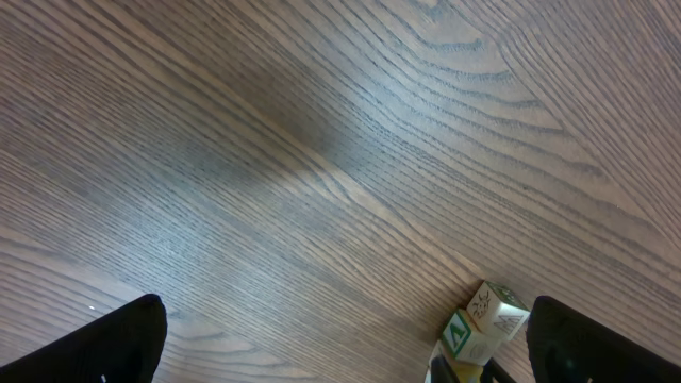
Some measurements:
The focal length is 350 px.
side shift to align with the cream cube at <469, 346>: right by 10.2 cm
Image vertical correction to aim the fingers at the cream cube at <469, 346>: down
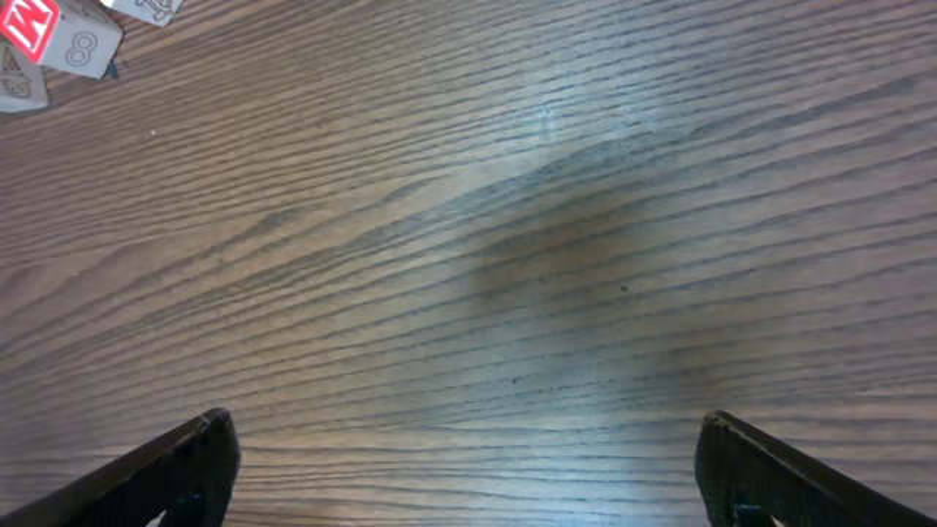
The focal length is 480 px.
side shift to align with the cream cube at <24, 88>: left by 24.1 cm
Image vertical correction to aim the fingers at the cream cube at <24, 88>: up
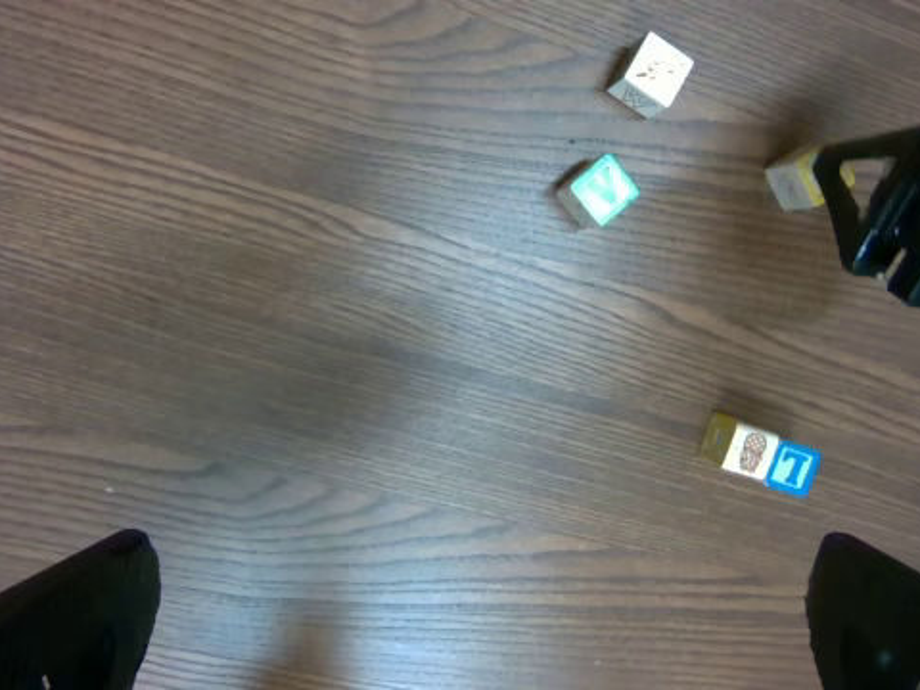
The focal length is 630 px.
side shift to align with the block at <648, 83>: right by 9.5 cm
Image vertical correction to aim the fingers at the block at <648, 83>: up
